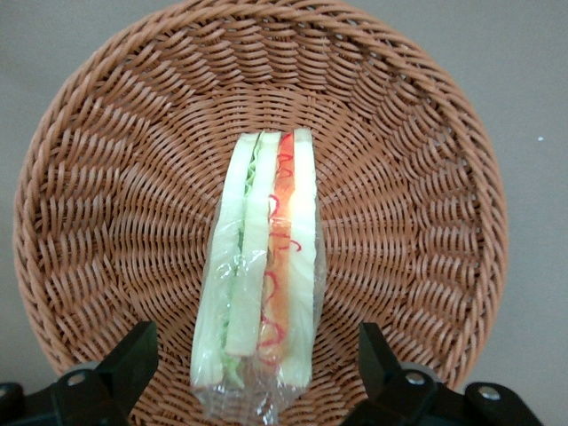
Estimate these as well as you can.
[request] From this vantage point, how far off is the basket at 106,221 (centimetres)?
[reply] 24.7 cm
[request] From this vantage point, how far off is the sandwich at 264,267 (centimetres)?
[reply] 15.4 cm
[request] From this vantage point, how far off is point 509,165 (centimetres)?
[reply] 24.8 cm
